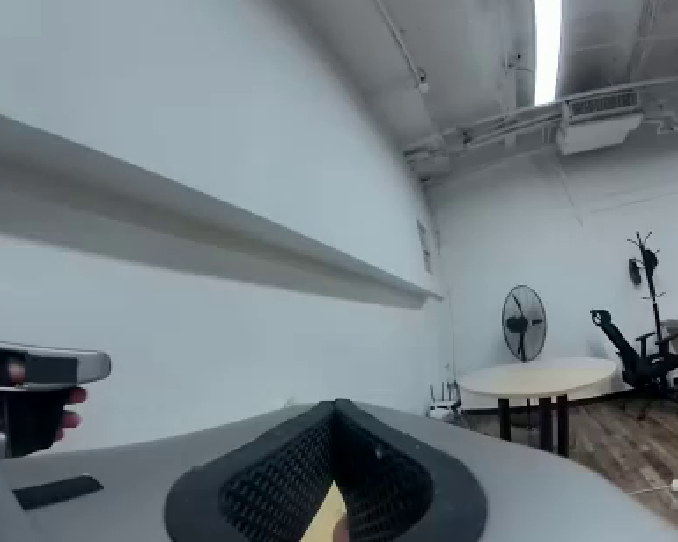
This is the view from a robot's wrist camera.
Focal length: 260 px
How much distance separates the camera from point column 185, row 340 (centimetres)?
Maybe 61.0 cm.
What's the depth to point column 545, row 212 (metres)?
Depth: 2.731 m.
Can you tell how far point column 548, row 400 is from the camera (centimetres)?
115.1 cm.
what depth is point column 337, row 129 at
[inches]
53.5 in from the camera.
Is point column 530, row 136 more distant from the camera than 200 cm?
yes
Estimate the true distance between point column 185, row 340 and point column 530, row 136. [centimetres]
I get 406.1 cm.
